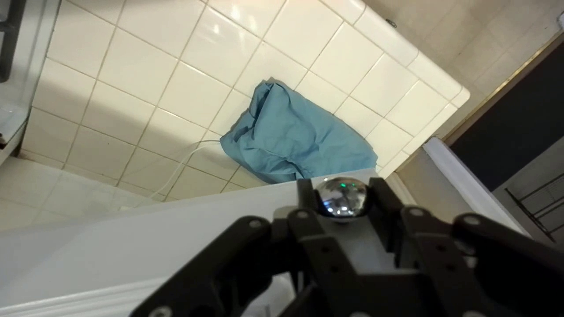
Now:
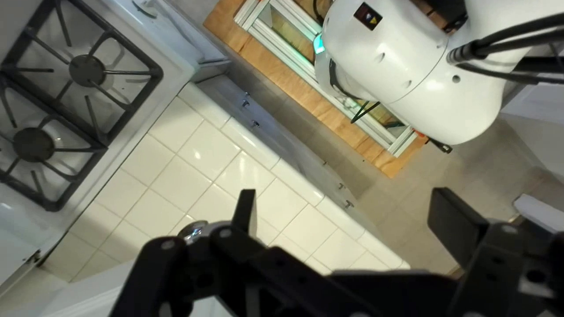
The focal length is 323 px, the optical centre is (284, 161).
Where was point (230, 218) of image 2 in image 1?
[239, 58]
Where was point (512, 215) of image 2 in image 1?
[554, 33]
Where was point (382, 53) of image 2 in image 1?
out of view
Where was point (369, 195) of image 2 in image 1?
hidden
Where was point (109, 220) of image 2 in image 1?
[78, 83]
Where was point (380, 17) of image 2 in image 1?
out of view
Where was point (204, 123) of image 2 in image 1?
out of view
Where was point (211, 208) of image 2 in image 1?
[211, 46]
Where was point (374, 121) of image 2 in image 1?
out of view
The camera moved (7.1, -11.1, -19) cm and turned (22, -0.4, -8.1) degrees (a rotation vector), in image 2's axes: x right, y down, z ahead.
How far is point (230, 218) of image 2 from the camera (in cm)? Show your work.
Match in image 1: (239, 58)
Lens distortion: small
With the camera's turn undone = (239, 58) rotated by (-22, 0.4, 8.1) degrees = (249, 180)
Shift in y = 180 - 218 = -38 px
Pixels from centre = 180 - 161 = 19 px
Depth = (focal length * move down - pixels from centre * move ahead) / shift = (323 * (-11.1) - 19 * (-19)) / (-38) = (-3585.3 - (-361)) / (-38) = -3224.3 / (-38) = 84.9 cm
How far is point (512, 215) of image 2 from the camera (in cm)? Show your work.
Match in image 1: (554, 33)
Lens distortion: small
With the camera's turn undone = (554, 33) rotated by (-22, 0.4, 8.1) degrees = (550, 199)
Shift in x = 550 - 512 = 38 px
Pixels from centre = 550 - 284 = 266 px
Depth = (focal length * move right - pixels from centre * move ahead) / shift = (323 * 7.1 - 266 * (-19)) / 38 = (2293.3 - (-5054)) / 38 = 7347.3 / 38 = 193.3 cm
